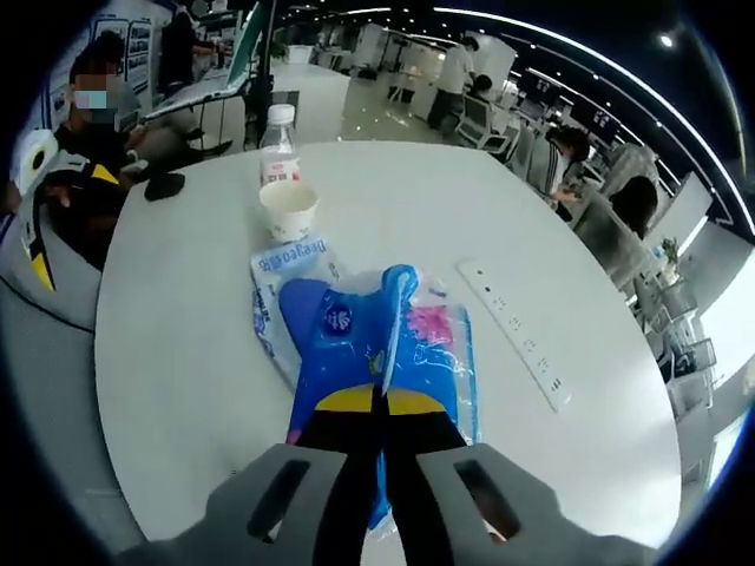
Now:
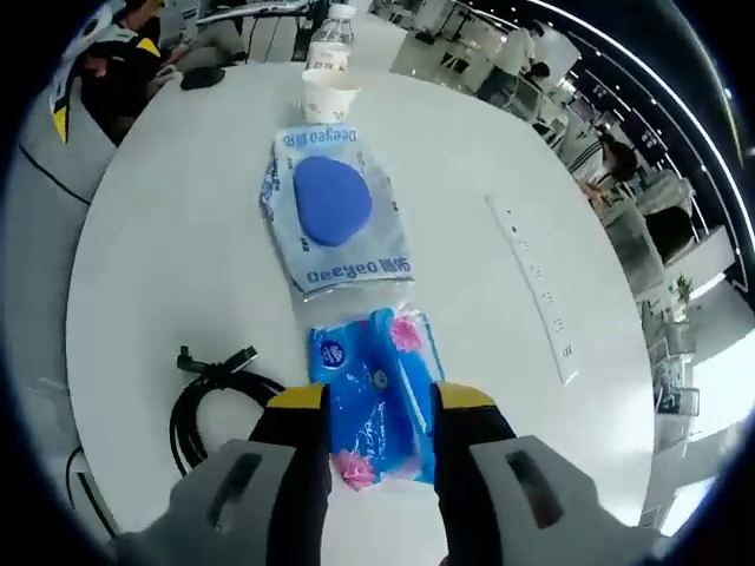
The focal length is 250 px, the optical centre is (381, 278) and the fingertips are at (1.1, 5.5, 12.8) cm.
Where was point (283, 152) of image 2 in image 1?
[263, 279]
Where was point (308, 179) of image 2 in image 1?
[293, 307]
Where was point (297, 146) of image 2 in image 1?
[274, 269]
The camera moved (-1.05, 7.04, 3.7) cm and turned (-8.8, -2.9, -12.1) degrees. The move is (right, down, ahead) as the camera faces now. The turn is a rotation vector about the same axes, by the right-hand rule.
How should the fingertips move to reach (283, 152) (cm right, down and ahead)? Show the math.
Match in image 1: (263, 279)
Lens distortion: too large to triangulate
Depth by eye ≈ 23.3 cm
Right of the camera ≈ -10.6 cm
Down from the camera ≈ -13.7 cm
Offset = (right, down, depth) − fingertips = (-10.6, -13.7, 23.3) − (1.1, 5.5, 12.8) = (-11.7, -19.2, 10.5) cm
Between the fingers? no
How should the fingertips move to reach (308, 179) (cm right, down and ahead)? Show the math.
Match in image 1: (293, 307)
Lens distortion: too large to triangulate
Depth by eye ≈ 22.7 cm
Right of the camera ≈ -7.2 cm
Down from the camera ≈ -9.8 cm
Offset = (right, down, depth) − fingertips = (-7.2, -9.8, 22.7) − (1.1, 5.5, 12.8) = (-8.3, -15.3, 9.9) cm
Between the fingers? no
